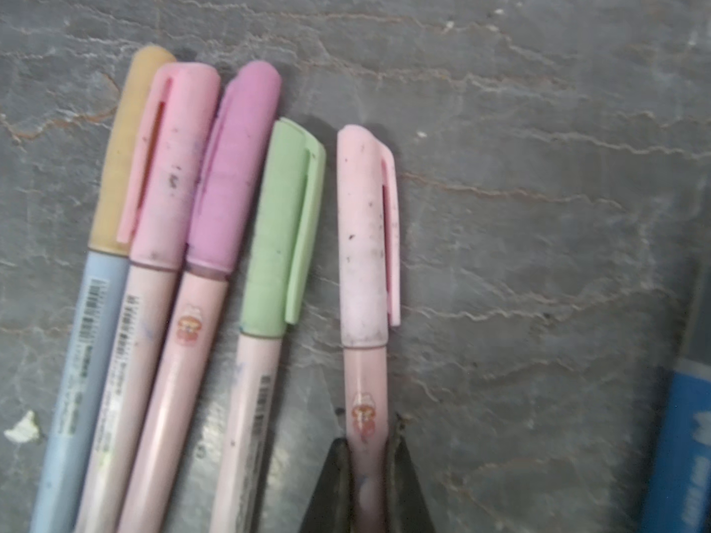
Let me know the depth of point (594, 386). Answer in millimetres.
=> About 97 mm from the camera.
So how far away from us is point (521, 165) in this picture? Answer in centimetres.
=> Estimated at 10.3 cm.
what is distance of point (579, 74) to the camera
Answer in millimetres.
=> The camera is 105 mm from point (579, 74).
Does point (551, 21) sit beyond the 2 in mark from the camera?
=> yes
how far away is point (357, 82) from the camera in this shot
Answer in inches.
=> Depth: 4.3 in.
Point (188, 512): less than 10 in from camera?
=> yes
